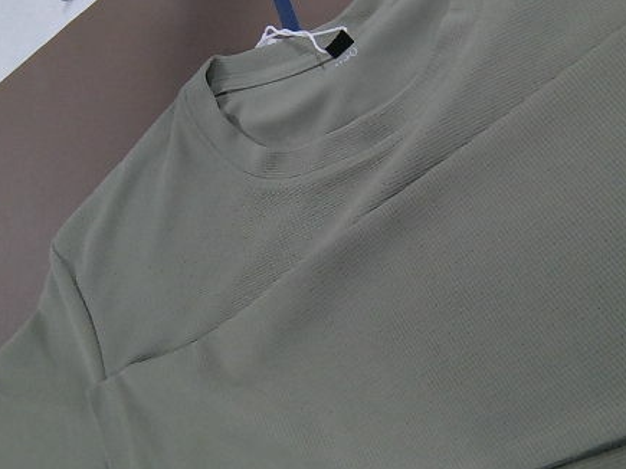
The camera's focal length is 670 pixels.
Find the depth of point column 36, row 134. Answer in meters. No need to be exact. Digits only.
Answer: 0.51
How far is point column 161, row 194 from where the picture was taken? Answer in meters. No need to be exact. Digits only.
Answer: 0.44
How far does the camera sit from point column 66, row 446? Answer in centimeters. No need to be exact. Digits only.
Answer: 44
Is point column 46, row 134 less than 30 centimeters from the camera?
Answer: Nope.
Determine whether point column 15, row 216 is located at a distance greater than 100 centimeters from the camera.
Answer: Nope.
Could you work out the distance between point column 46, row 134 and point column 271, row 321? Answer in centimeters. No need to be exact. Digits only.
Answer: 25
